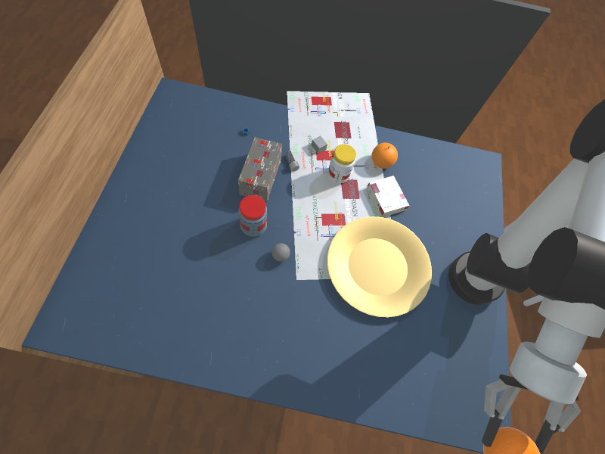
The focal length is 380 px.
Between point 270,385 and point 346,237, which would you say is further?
point 346,237

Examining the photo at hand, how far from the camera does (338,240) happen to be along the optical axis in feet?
3.000

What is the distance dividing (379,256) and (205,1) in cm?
98.7

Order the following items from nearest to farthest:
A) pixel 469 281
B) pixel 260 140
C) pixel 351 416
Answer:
pixel 351 416 → pixel 469 281 → pixel 260 140

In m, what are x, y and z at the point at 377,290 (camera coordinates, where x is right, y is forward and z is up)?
(0.177, 0.882, -0.148)

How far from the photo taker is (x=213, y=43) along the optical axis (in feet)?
4.417

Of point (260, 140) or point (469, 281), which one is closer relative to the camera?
point (469, 281)

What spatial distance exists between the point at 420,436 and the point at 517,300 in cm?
133.9

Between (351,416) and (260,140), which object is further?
(260,140)

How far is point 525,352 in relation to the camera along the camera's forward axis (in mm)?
516

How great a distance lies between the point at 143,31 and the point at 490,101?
218.0cm

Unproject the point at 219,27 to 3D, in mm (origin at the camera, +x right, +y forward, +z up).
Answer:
(-283, 1283, 682)

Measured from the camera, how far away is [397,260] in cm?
91.9

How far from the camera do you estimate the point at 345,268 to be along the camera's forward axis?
0.896m

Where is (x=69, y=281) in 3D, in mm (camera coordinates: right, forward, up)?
(-516, 830, -121)

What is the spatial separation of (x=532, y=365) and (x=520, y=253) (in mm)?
289

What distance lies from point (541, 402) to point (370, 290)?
1310 millimetres

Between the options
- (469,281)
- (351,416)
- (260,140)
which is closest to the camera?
(351,416)

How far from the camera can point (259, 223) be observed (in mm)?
853

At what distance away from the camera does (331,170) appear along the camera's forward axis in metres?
0.969

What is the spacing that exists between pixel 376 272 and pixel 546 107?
7.332 ft

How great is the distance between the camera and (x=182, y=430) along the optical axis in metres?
1.466

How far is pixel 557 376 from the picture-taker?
48.3cm
